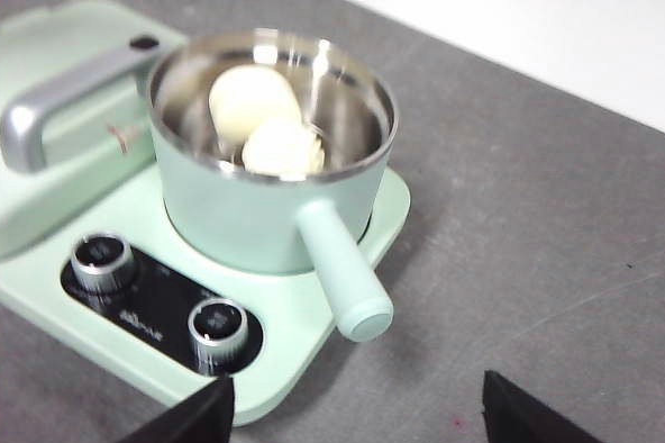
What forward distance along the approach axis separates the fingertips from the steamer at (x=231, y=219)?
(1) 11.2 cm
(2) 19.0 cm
(2)
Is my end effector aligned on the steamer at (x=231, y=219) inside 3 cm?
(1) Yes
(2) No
(2)
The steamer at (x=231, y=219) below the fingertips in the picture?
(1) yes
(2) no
(2)
